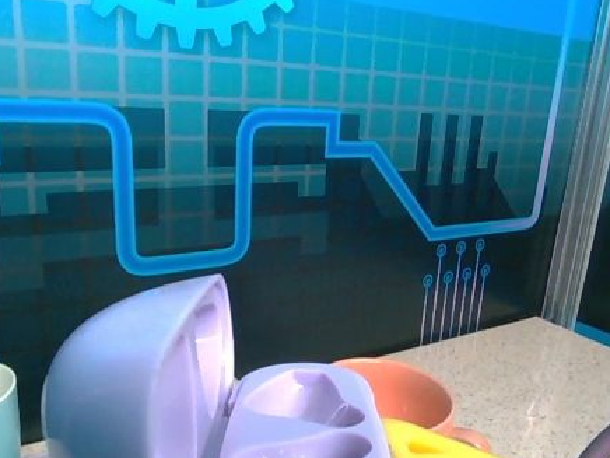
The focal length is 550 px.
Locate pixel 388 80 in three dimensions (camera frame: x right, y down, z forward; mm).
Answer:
(90, -161, 600)

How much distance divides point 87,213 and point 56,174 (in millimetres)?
41

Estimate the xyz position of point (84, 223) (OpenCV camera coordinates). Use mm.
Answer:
(-188, -5, 461)

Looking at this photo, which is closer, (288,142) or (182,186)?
(182,186)

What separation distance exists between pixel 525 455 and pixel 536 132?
0.44 meters

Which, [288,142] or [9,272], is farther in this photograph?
[288,142]

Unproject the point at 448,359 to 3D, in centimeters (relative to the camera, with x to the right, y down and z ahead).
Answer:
(18.0, 16.4, 68.0)

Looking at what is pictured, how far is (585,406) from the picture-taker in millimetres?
586

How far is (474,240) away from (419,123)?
19.4 centimetres

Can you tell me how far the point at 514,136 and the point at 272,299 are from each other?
0.40 m

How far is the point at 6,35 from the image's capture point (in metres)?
0.40

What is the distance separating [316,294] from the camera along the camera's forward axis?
0.61 meters

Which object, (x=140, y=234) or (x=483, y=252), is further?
(x=483, y=252)

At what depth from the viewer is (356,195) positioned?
2.007ft

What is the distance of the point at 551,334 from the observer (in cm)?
77.3

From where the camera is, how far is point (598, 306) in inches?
32.31

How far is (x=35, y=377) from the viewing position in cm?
46.5

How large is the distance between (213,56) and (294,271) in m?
0.23

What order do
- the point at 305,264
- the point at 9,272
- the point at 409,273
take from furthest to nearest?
the point at 409,273
the point at 305,264
the point at 9,272

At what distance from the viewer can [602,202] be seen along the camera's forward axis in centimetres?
80.5

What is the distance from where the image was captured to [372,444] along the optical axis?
0.07m

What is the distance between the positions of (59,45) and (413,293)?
48.4cm

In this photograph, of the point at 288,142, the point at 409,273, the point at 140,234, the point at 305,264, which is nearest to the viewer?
the point at 140,234
